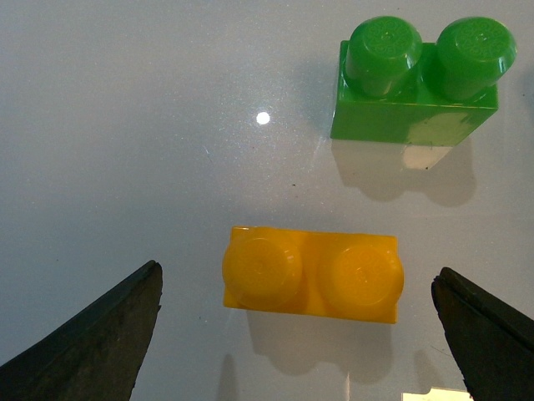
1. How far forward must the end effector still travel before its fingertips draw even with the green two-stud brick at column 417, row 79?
about 63 mm
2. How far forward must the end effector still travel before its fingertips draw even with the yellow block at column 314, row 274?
about 12 mm
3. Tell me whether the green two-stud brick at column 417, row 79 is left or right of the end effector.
right
